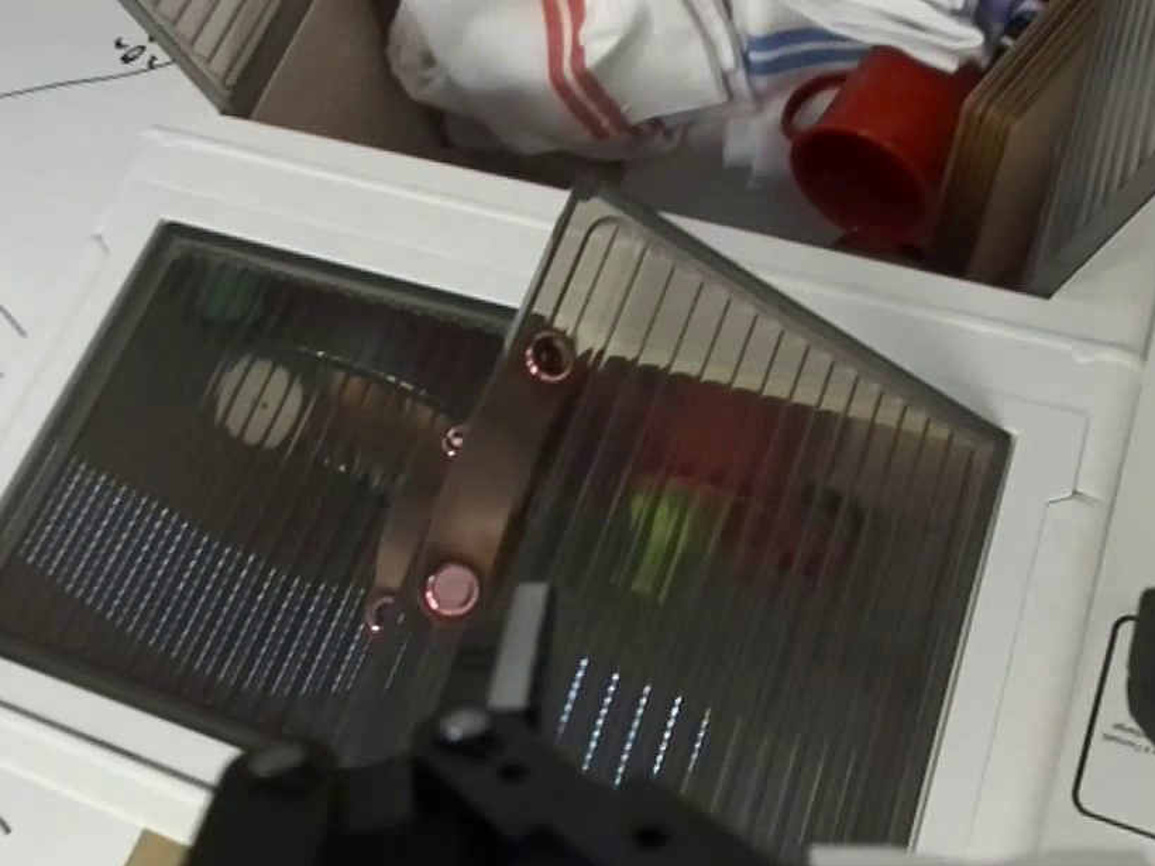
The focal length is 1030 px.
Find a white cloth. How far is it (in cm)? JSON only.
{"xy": [577, 75], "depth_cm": 60.0}
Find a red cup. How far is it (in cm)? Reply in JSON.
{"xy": [865, 160], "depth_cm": 58.2}
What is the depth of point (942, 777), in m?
0.391
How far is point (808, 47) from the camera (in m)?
0.570
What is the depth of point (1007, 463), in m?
0.417
